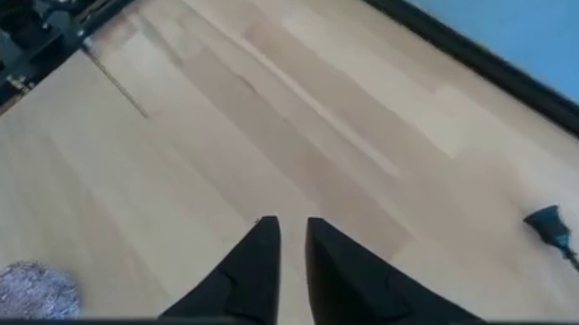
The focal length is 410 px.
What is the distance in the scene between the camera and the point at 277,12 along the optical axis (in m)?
0.573

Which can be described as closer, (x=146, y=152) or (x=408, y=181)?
(x=146, y=152)

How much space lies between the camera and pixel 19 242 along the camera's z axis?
1.072 feet

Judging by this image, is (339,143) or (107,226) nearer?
(107,226)

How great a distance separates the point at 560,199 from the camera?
42.7cm

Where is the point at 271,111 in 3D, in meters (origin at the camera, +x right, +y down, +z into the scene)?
(-0.024, -0.063, 0.513)

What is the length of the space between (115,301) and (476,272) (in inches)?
12.93

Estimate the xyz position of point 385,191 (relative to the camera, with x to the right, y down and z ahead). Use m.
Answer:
(0.102, 0.031, 0.454)

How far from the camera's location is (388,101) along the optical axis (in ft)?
1.625

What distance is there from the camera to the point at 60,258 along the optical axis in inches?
12.44

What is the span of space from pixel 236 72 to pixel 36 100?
0.245 m

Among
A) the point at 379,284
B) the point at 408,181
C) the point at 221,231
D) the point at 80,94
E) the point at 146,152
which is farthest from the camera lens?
the point at 408,181

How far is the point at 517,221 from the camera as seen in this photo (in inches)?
16.73

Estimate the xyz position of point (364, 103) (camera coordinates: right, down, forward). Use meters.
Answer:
(0.087, -0.070, 0.499)

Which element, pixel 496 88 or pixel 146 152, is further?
pixel 496 88

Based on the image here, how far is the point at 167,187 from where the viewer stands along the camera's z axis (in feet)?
1.071

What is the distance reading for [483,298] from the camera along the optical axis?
400mm

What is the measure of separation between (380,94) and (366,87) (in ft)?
0.064

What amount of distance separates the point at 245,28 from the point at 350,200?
0.284m

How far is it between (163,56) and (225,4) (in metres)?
0.117

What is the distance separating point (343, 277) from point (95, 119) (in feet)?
1.150

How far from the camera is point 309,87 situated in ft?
1.702

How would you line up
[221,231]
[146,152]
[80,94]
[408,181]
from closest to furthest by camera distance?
[221,231] → [146,152] → [80,94] → [408,181]
